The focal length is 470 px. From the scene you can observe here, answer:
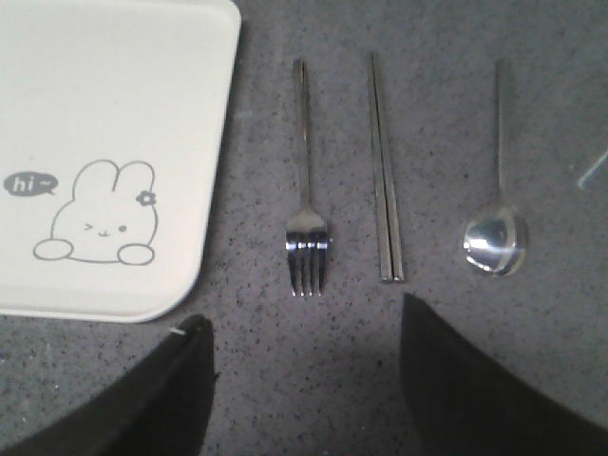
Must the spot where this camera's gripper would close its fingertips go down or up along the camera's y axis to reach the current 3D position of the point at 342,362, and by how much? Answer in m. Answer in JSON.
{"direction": "down", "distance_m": 0.045}

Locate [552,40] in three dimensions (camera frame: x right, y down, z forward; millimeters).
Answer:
(198, -139, 372)

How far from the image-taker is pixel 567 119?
33.4 centimetres

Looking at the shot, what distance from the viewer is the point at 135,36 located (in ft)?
1.153

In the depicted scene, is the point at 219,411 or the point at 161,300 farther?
the point at 161,300

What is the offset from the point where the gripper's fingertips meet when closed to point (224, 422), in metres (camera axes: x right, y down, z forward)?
(-0.041, 0.069, 0.116)

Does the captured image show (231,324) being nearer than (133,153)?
Yes

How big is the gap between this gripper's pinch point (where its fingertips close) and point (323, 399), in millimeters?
137

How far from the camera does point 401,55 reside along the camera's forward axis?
35.7 centimetres

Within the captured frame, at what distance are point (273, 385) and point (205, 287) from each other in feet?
0.213

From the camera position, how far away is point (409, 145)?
1.038 feet

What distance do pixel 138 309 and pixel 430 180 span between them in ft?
0.635

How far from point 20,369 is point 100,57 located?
0.216m

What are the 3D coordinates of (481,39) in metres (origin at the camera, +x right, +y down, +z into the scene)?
(0.141, -0.139, 0.369)

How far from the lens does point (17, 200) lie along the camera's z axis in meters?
0.281

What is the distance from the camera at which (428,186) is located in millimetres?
302

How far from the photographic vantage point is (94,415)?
2.85 inches

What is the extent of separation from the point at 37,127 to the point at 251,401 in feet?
0.728

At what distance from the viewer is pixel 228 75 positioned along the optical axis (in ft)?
1.070

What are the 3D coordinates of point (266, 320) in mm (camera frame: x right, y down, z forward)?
(-19, 57, 256)

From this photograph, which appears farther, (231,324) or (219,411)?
(231,324)

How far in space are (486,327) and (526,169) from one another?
0.115m

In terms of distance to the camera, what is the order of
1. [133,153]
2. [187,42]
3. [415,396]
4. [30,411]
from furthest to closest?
1. [187,42]
2. [133,153]
3. [30,411]
4. [415,396]

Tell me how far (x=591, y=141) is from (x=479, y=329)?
166 mm

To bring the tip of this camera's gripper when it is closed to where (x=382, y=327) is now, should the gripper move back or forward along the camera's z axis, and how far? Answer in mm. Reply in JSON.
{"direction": "forward", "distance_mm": 141}

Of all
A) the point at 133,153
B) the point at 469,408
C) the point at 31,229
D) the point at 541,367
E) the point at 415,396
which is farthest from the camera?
the point at 133,153

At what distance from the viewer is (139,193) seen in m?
0.288
